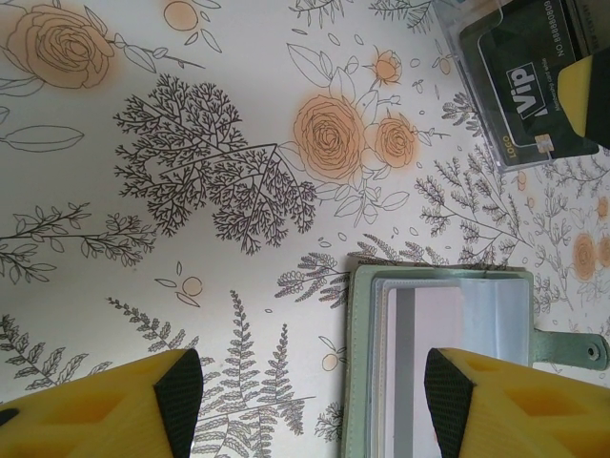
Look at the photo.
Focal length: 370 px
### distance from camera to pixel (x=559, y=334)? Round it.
25 centimeters

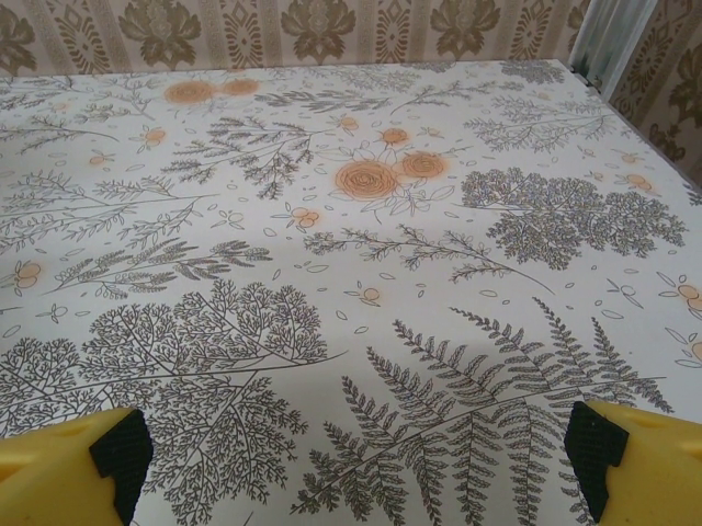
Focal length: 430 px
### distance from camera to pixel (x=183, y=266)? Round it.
22 centimeters

